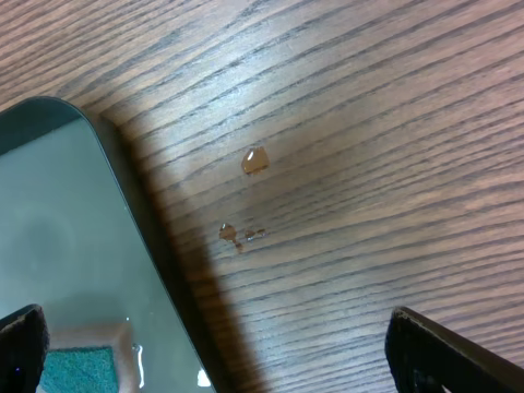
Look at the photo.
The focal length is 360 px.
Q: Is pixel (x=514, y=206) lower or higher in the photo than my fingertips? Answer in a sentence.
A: Pixel (x=514, y=206) is higher in the photo.
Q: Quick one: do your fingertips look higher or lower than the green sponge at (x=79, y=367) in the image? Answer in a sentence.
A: The fingertips are higher in the image.
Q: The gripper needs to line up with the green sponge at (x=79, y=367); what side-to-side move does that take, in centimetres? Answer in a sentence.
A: The side-to-side move that centers the gripper on the green sponge at (x=79, y=367) is 7.5 cm to the left.
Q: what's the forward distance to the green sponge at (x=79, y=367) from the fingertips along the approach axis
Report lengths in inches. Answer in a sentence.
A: In the gripper's forward direction, the gap from the tips to the green sponge at (x=79, y=367) measures 2.5 in.
